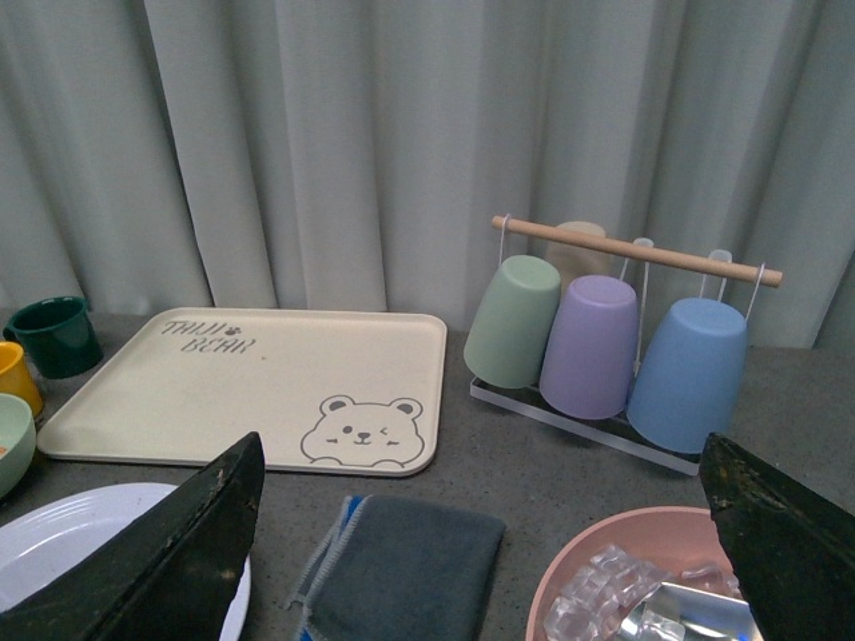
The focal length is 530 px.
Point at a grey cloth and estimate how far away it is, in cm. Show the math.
Position in the image: (402, 566)
Edges: (306, 568), (492, 568)
Apparent size = 492 - 306 = 186 px
Actual size: about 13.5 cm
Depth = focal length * actual size / apparent size = 530 * 13.5 / 186 = 38.5 cm
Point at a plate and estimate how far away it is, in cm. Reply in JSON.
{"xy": [43, 544], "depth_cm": 40.0}
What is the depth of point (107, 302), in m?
0.748
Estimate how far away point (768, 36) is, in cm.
49.1
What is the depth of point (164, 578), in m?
0.068
